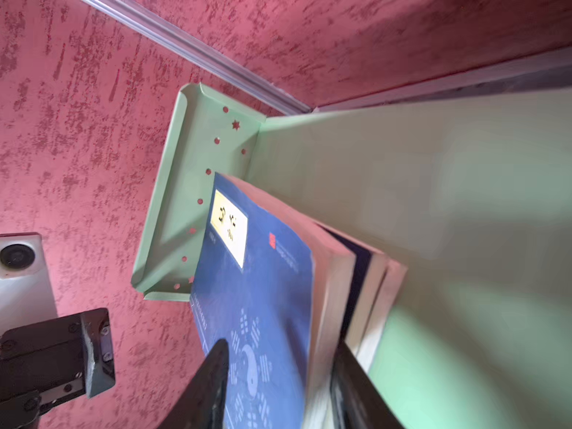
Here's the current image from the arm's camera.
remaining stroke from the gripper tips to the blue book at [273, 278] = 3.0 cm
gripper-frame offset to the yellow label at [229, 220] = 3.6 cm left; 0.1 cm up; 10.3 cm forward
shift to point the fingers at the blue book at [273, 278] = 0.2 cm left; 1.0 cm up
